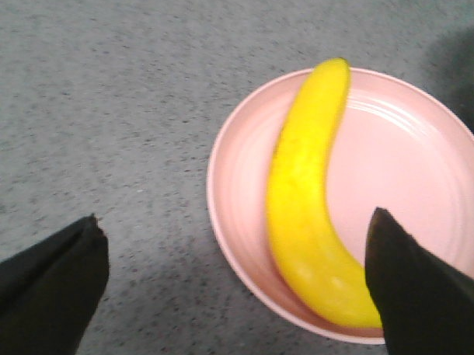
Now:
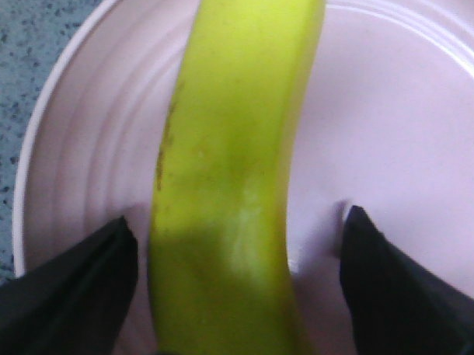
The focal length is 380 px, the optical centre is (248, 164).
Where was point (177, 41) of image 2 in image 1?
[276, 114]
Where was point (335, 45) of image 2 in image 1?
[349, 124]
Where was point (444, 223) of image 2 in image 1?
[404, 211]
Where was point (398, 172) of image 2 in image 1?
[380, 185]
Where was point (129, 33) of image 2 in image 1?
[259, 106]
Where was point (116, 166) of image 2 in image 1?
[243, 163]
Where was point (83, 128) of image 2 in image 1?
[235, 142]
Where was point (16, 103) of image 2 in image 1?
[197, 134]
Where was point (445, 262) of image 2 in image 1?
[405, 229]
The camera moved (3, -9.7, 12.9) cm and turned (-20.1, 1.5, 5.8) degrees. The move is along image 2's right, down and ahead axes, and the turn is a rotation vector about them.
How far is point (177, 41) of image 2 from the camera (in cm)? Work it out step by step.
Match in image 1: (276, 114)
Lens distortion: small
With the camera's turn undone = (276, 114) rotated by (20.1, -1.5, -5.8) degrees = (256, -37)
Shift in x = 256 - 177 = 79 px
Pixels from centre = 256 - 248 = 8 px
Depth = (focal length · move right - pixels from centre · move ahead) / shift = (380 · 3 - 8 · 12.9) / 79 = (1140 - 103.2) / 79 = 1036.8 / 79 = 13.1 cm
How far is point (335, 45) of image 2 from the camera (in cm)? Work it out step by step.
Match in image 1: (349, 124)
Lens distortion: small
With the camera's turn undone = (349, 124) rotated by (20.1, -1.5, -5.8) degrees = (337, -32)
Shift in y = -32 - 45 = -77 px
Pixels from centre = -32 - 164 = -196 px
Depth = (focal length · move down - pixels from centre · move ahead) / shift = (380 · (-9.7) - (-196) · 12.9) / (-77) = (-3686 - (-2528.4)) / (-77) = -1157.6 / (-77) = 15.0 cm
